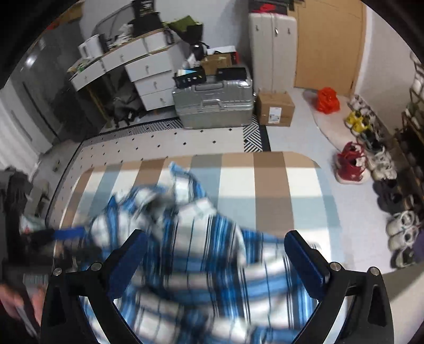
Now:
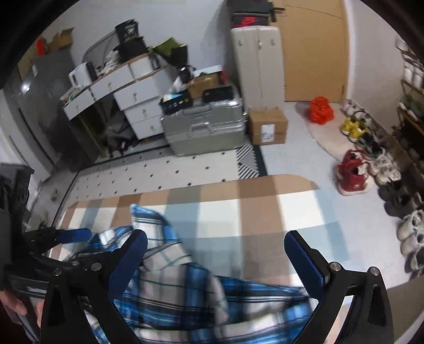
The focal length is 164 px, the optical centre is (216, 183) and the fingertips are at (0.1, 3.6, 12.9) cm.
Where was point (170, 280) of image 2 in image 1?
[199, 227]
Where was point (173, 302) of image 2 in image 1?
[201, 248]
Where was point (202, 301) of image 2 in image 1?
[225, 248]
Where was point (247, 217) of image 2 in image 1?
[260, 183]
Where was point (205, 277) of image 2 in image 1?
[229, 226]
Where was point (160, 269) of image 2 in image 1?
[191, 218]
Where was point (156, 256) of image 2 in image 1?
[188, 207]
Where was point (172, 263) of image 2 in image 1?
[201, 213]
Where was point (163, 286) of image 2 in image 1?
[193, 232]
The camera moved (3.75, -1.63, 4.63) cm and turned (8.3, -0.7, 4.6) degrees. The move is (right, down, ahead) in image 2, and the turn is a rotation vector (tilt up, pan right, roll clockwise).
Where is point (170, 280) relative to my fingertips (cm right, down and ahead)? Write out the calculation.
Match in image 1: (199, 227)
Lens distortion: too large to triangulate
Depth by eye ≈ 15.3 cm
Right of the camera ≈ -5.1 cm
Down from the camera ≈ 10.8 cm
From the fingertips = (right, down, depth) − fingertips = (-5.1, 10.8, 15.3) − (0.1, 3.6, 12.9) = (-5.2, 7.2, 2.4) cm
Between the fingers? no
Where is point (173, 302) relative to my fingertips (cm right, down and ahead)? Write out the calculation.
Match in image 1: (201, 248)
Lens distortion: too large to triangulate
Depth by eye ≈ 13.8 cm
Right of the camera ≈ -4.7 cm
Down from the camera ≈ 13.0 cm
From the fingertips = (right, down, depth) − fingertips = (-4.7, 13.0, 13.8) − (0.1, 3.6, 12.9) = (-4.8, 9.4, 0.9) cm
Between the fingers? no
